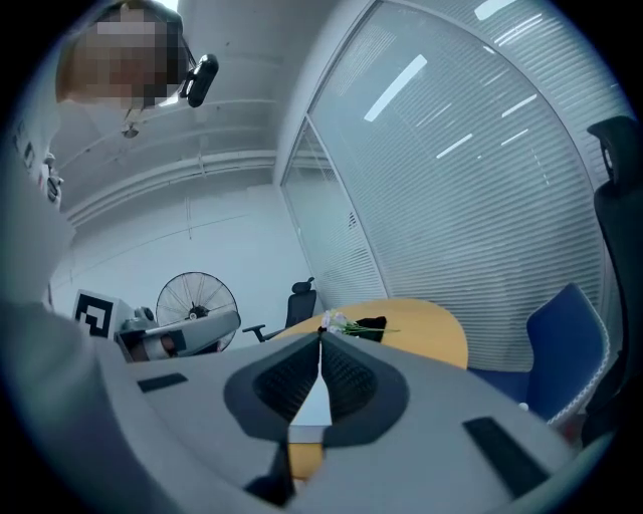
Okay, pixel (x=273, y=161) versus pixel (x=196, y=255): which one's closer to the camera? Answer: pixel (x=196, y=255)
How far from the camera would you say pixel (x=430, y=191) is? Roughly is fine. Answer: 0.6 m
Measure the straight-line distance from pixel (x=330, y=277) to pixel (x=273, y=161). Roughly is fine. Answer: 1.8 m
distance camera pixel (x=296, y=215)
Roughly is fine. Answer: 1.8 m
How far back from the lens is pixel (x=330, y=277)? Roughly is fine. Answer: 1.5 m
